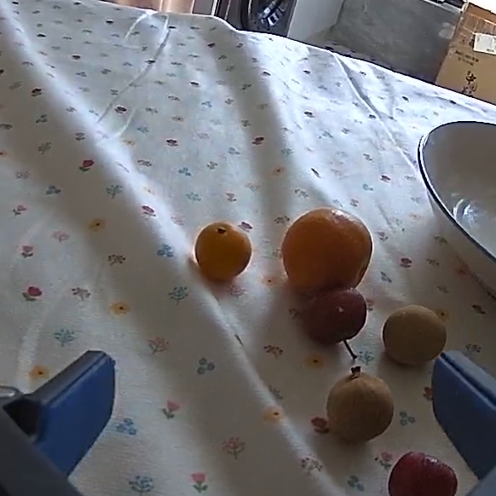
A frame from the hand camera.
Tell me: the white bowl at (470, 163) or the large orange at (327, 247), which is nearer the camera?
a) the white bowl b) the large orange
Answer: b)
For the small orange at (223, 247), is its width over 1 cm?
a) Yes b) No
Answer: a)
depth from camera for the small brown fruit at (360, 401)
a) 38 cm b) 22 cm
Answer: b)
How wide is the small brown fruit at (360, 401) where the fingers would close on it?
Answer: 3 cm
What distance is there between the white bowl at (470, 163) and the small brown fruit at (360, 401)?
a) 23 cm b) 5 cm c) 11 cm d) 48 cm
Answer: a)
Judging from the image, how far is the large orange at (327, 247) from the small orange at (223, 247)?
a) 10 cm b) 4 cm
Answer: b)
